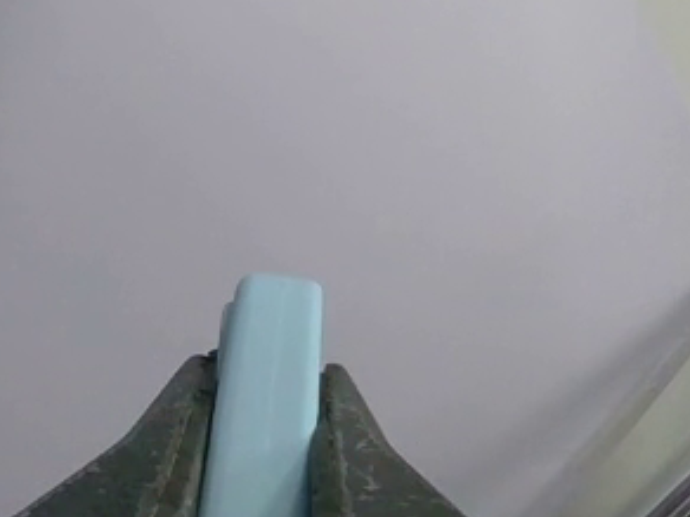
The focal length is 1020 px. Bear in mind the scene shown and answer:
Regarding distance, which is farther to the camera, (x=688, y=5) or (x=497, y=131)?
(x=688, y=5)

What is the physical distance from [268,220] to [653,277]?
1.247 ft

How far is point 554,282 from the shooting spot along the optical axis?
0.868m

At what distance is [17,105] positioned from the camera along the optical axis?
0.649 meters

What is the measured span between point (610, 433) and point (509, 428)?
0.390 feet

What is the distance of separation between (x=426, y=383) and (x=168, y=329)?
0.746 ft

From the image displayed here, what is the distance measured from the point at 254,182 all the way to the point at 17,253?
0.173 m

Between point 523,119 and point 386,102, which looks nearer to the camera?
point 386,102

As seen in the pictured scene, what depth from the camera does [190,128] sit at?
2.313 ft

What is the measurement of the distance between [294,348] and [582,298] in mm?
792

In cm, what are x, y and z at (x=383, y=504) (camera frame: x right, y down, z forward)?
(0.3, 2.2, 9.1)

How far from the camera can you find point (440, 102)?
78.5 centimetres

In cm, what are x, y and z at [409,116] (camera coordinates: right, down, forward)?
(4.9, -10.7, 77.7)

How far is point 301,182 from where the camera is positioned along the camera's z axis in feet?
2.459

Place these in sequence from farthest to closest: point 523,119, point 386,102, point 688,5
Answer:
point 688,5 > point 523,119 > point 386,102

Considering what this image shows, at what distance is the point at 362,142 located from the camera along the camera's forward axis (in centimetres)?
76.4

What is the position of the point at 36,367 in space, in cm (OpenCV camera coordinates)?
(-20.8, 7.3, 68.2)

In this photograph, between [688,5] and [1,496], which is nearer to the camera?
[1,496]

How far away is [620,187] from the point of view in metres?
0.884

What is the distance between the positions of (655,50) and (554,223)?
174 mm

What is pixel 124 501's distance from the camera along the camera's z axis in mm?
91

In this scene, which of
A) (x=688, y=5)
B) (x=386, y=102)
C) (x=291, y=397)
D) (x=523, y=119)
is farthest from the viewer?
(x=688, y=5)

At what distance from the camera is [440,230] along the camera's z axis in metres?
0.807
